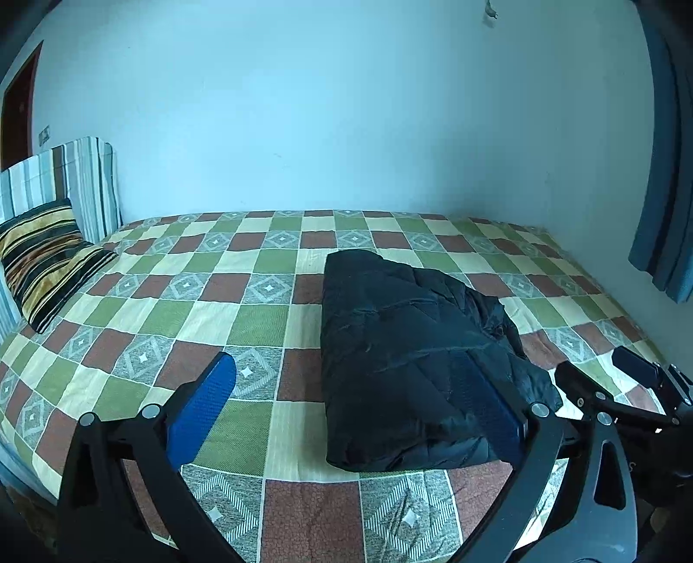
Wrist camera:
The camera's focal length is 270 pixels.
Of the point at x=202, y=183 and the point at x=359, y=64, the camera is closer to the point at x=359, y=64.
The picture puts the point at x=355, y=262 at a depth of 441 mm.
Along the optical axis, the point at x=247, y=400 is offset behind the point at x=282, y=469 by 76 mm.
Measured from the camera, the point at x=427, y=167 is 839 mm away.
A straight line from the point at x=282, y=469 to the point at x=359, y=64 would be 991 mm long.
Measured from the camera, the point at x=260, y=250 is 649 mm away.
